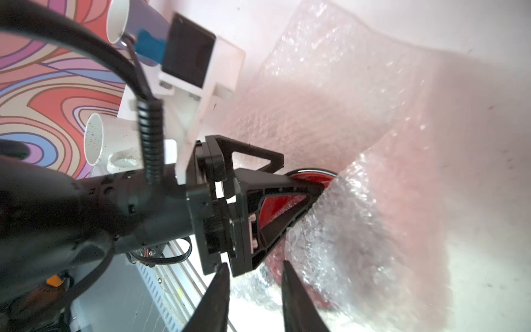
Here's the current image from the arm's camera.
Straight-line distance, gripper fingertips to the speckled white mug near (109,140)? Report lengths in millimeters. Leave out the unit. Answer: 348
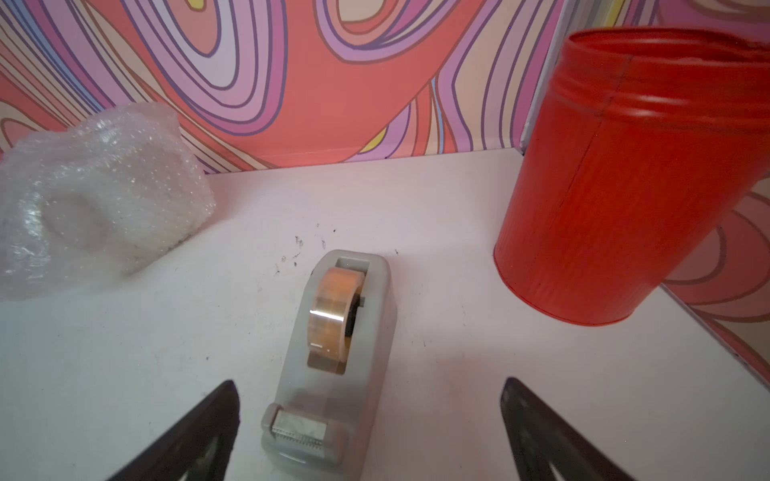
Straight-line distance, gripper fingertips to the tape dispenser near (333,333)? Report lengths in millimeters. Leave out the unit. Answer: 58
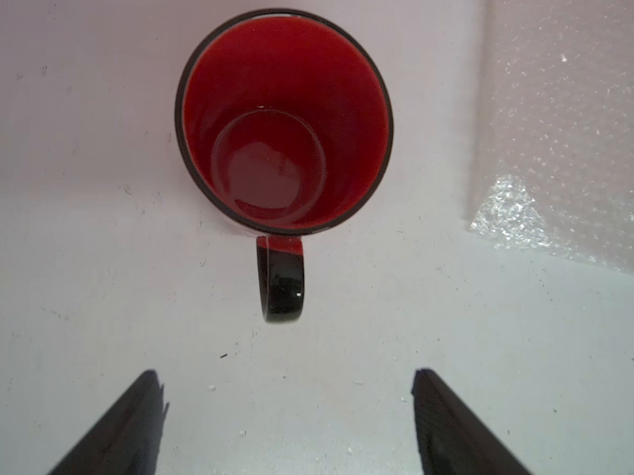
Straight-line distance, gripper fingertips to the dark handle near (282,283)? Report lengths in millimeters. Leave out the unit. Answer: 47
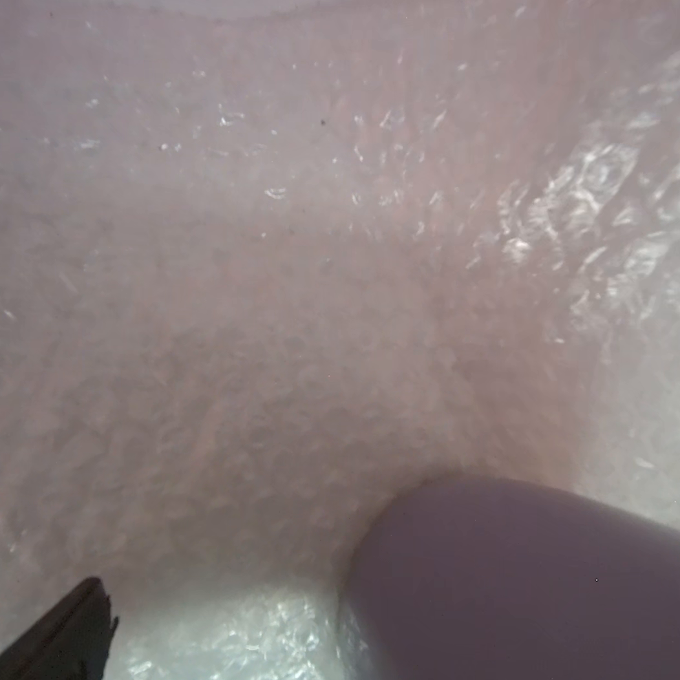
Straight-line distance, gripper fingertips to the white mug near (596,616)? Report lengths in millimeters. Leave out the unit. Answer: 54
